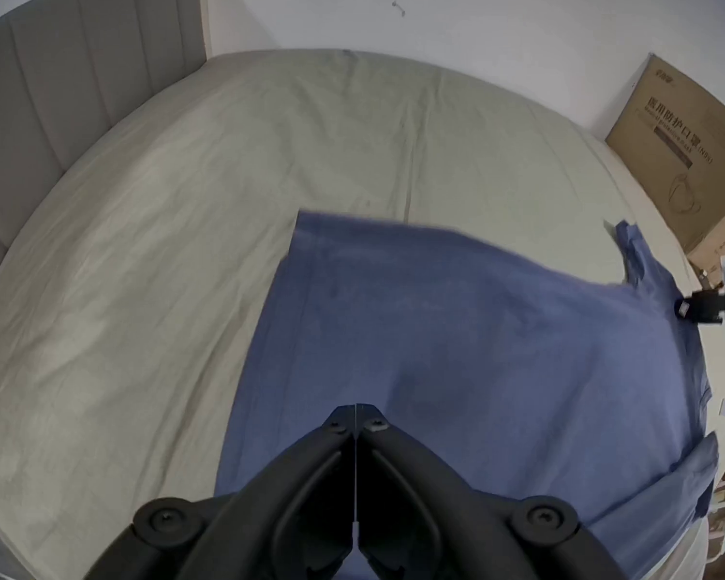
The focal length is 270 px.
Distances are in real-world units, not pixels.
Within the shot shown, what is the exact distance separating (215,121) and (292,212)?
9.57 inches

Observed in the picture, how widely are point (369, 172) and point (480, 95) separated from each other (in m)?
0.514

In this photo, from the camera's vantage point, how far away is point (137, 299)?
16.6 cm

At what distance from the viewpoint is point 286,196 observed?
0.779 feet

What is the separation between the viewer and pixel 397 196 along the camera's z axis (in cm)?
25.6

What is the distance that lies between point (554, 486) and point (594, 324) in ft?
0.545

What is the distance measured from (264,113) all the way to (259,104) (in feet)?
0.141

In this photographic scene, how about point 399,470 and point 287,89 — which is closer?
point 399,470

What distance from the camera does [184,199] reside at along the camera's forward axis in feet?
0.736

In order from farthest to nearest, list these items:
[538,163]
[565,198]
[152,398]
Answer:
[538,163], [565,198], [152,398]

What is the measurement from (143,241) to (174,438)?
0.566 ft

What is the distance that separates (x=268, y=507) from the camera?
0.155ft

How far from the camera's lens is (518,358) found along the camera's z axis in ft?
0.619

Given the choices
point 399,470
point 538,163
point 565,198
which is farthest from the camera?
point 538,163

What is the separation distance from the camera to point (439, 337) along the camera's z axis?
7.47 inches

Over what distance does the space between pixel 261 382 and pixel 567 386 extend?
0.773 feet

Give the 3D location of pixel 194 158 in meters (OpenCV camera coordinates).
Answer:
(-0.194, -0.154, 0.259)

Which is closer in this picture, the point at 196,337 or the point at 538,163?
the point at 196,337

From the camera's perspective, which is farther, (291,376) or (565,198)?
(565,198)

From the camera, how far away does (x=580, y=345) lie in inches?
7.94

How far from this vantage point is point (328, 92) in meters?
0.388

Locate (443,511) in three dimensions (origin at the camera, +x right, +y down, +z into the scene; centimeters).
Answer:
(1.9, 4.9, 4.7)

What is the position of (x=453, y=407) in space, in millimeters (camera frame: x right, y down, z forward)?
(61, 77, 165)
